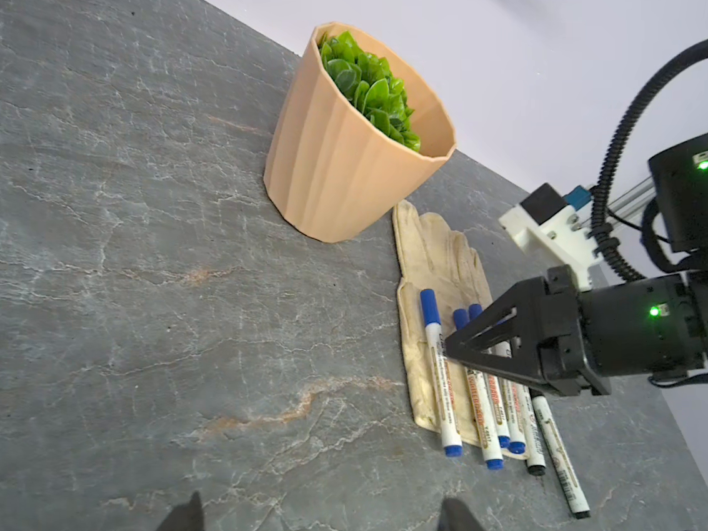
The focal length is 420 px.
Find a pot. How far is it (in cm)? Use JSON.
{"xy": [325, 180], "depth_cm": 31.7}
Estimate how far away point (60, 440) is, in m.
0.212
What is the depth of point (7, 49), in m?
0.312
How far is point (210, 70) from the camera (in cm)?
42.8
